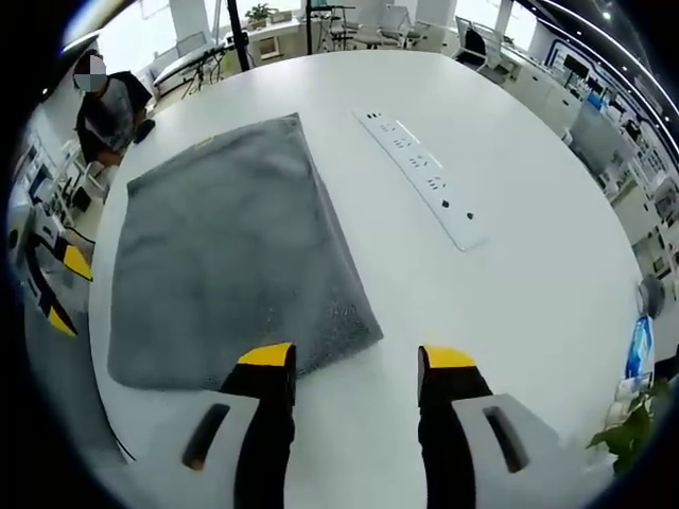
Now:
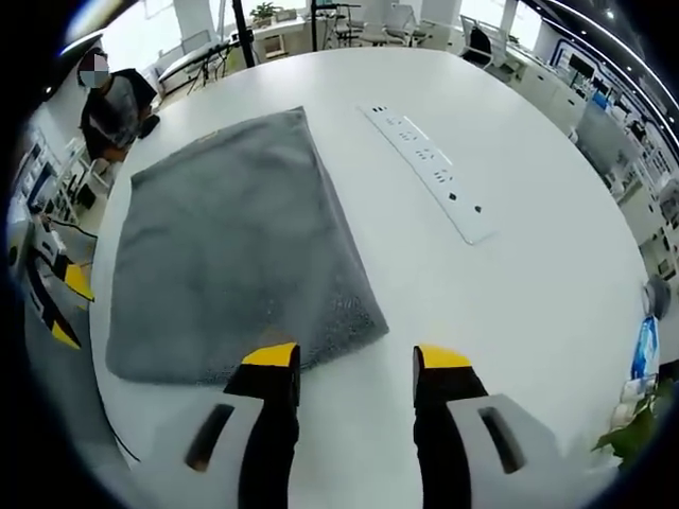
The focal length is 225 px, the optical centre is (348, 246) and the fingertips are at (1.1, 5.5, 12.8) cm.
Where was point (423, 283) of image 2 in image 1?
[417, 290]
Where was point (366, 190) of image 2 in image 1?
[360, 199]
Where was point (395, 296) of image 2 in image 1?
[389, 300]
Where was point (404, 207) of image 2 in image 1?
[398, 215]
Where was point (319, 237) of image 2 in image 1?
[316, 247]
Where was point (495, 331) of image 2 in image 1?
[489, 334]
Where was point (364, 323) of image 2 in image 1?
[359, 330]
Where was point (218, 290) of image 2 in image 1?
[216, 296]
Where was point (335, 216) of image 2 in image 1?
[331, 227]
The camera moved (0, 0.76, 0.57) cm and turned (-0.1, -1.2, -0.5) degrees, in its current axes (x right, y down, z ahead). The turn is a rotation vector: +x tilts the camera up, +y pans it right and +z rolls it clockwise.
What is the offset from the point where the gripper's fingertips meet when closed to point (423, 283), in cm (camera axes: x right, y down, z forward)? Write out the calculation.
In image 1: (417, 290)
Lens distortion: small
Without the rotation = (417, 290) rotated by (0.1, 1.2, 0.5) degrees = (422, 291)
Disparity in y = 291 − 283 = 8 px, too small to triangulate
Estimated depth ≈ 18.7 cm
Right of the camera ≈ 6.6 cm
Down from the camera ≈ 3.3 cm
From the fingertips = (right, down, depth) − fingertips = (6.6, 3.3, 18.7) − (1.1, 5.5, 12.8) = (5.5, -2.2, 5.9) cm
Would the fingertips close on that exact spot? no
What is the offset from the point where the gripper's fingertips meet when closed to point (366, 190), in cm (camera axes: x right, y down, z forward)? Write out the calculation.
In image 1: (360, 199)
Lens distortion: small
Without the rotation = (360, 199) rotated by (0.1, 1.2, 0.5) degrees = (365, 199)
Disparity in y = 199 − 190 = 9 px, too small to triangulate
Estimated depth ≈ 23.4 cm
Right of the camera ≈ 2.0 cm
Down from the camera ≈ -6.0 cm
From the fingertips = (right, down, depth) − fingertips = (2.0, -6.0, 23.4) − (1.1, 5.5, 12.8) = (0.9, -11.5, 10.6) cm
Would the fingertips close on that exact spot? no
